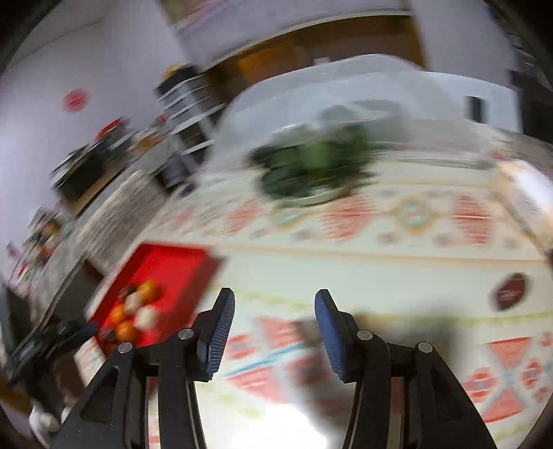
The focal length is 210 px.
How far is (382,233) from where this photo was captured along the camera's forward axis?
0.776ft

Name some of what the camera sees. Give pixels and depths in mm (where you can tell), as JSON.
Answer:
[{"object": "patterned tablecloth", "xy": [380, 262], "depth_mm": 212}, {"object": "tray", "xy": [172, 269], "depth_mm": 338}, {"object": "dark round fruit", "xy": [509, 292]}]

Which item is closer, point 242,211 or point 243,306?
point 243,306

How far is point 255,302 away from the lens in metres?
0.239

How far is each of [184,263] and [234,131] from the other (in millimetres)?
366

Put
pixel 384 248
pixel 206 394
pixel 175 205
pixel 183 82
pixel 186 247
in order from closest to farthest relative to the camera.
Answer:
1. pixel 206 394
2. pixel 384 248
3. pixel 186 247
4. pixel 175 205
5. pixel 183 82

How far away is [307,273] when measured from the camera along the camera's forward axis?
0.241 metres

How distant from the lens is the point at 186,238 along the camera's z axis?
39.8 centimetres

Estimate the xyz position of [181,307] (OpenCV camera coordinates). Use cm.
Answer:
(-11.6, 8.7, 24.0)

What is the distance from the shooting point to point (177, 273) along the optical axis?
0.326 m

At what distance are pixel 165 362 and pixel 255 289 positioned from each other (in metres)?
0.194

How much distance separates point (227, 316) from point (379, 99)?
0.468 m

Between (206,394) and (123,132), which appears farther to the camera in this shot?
(123,132)

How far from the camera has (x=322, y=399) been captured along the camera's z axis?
139 millimetres

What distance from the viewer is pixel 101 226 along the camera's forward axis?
0.580 m

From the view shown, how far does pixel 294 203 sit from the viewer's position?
32.4cm

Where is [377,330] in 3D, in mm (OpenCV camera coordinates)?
(96, 84, 164)

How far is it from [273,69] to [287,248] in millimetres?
1514
